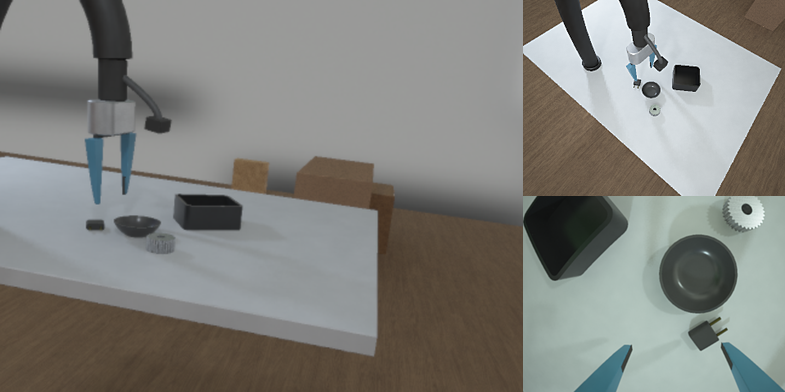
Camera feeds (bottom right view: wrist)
The camera is separated from the gear at pixel (x=747, y=208) by 145 millimetres.
From the lens, the bin at pixel (x=572, y=222) is about 193 millimetres away.
In the comparison between the bowl at pixel (x=698, y=274) and the spot at (x=586, y=376), the closer to the camera is the bowl at pixel (x=698, y=274).
